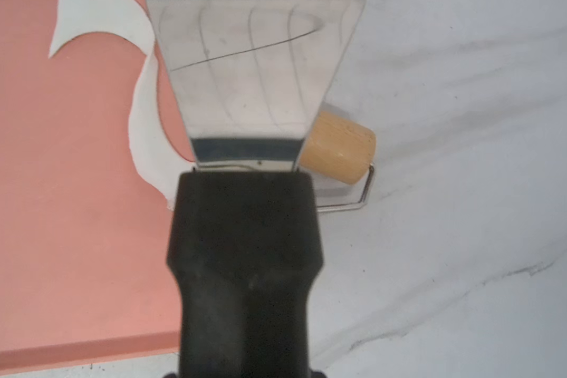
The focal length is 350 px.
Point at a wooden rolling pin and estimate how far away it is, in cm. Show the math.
Pixel: (337, 154)
Opposite edges: (328, 176), (351, 121)
Apparent span = √((351 - 328)² + (176 - 121)²) = 60 px
Actual span ≈ 3.8 cm
Distance = focal length × actual span / apparent span = 350 × 3.8 / 60 = 22.2 cm
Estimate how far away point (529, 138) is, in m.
0.322
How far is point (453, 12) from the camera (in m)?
0.321
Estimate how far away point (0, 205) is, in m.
0.221
